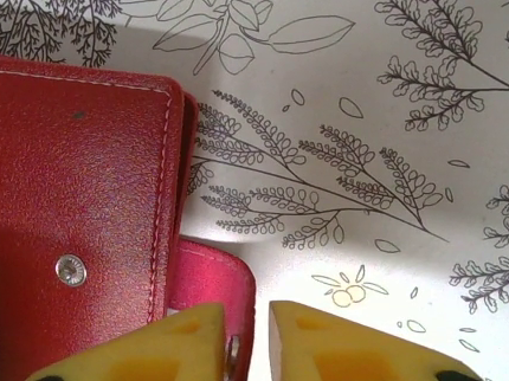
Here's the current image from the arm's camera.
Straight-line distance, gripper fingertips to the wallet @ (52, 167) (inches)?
Around 2.3 in, I'd say.
